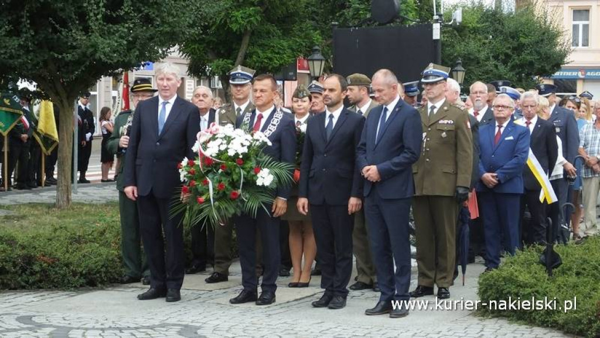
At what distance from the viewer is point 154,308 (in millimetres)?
8836

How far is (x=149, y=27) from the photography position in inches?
623

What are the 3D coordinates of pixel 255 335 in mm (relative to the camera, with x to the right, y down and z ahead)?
(-330, 1240, 7641)

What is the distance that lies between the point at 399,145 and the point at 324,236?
1100 millimetres

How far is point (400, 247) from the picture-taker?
8.58 metres

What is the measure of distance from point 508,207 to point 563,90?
53.5 metres

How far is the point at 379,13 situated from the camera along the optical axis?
15.4 metres

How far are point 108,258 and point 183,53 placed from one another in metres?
25.8

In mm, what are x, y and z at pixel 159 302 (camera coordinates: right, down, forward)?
(-1256, 1193, 9164)

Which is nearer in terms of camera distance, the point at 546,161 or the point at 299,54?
the point at 546,161

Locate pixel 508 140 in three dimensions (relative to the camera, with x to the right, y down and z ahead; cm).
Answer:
(222, -30, 1089)

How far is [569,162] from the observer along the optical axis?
44.4ft

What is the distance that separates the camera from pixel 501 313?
8.24 m

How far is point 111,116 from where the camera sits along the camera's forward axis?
2477 centimetres

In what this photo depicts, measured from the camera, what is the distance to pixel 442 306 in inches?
350

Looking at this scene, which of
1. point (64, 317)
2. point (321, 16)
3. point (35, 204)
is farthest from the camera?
point (321, 16)

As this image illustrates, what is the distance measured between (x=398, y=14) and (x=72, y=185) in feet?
28.4

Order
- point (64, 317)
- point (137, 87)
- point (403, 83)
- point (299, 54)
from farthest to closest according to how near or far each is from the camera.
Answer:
point (299, 54) > point (403, 83) > point (137, 87) > point (64, 317)

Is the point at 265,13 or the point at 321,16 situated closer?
the point at 265,13

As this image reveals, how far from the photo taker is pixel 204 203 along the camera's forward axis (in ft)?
28.9

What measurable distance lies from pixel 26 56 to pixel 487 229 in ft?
25.3

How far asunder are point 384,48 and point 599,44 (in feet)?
168

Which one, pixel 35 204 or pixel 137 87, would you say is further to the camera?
pixel 35 204
